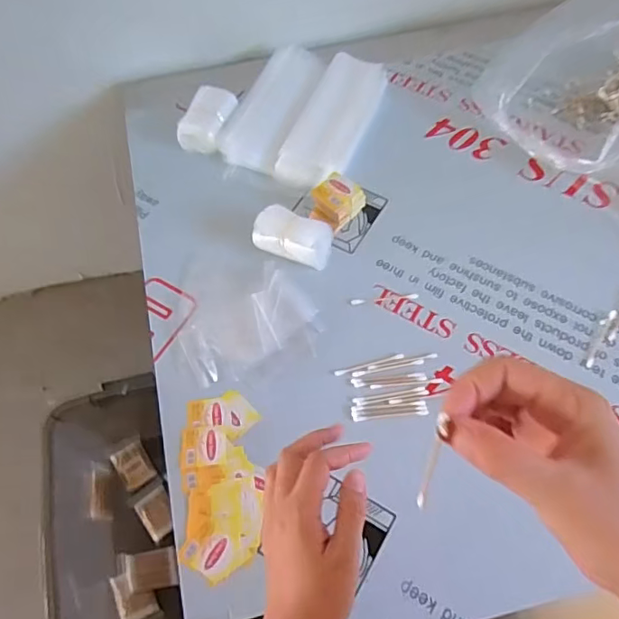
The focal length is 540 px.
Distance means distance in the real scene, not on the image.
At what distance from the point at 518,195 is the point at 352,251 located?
0.214 m

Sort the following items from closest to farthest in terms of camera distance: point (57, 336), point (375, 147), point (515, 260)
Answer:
point (515, 260) → point (375, 147) → point (57, 336)

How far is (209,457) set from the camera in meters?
0.508

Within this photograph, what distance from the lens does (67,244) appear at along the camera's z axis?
1.080m

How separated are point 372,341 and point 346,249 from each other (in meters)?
0.118

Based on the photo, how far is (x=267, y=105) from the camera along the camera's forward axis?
680 millimetres

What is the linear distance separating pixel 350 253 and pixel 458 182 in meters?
0.168

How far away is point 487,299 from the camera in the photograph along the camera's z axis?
581 millimetres

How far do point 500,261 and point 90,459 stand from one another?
707 mm

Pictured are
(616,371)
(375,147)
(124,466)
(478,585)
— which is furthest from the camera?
(124,466)

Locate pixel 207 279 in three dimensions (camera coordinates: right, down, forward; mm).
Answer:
(-113, -33, 596)

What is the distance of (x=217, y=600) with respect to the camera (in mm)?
469

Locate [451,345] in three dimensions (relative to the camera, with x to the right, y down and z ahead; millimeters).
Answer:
(147, 37, 559)

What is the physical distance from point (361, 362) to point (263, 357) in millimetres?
100

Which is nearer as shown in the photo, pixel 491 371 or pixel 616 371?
pixel 491 371

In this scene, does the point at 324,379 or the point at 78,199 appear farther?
the point at 78,199

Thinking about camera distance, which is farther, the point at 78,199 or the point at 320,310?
the point at 78,199

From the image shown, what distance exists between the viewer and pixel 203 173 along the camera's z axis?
66.4 centimetres

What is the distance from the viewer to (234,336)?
1.836ft

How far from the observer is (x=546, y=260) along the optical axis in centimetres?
60.1

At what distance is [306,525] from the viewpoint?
363mm

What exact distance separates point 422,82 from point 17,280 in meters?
0.843

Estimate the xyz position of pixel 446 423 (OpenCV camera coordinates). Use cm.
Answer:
(6.6, 5.5, 26.2)
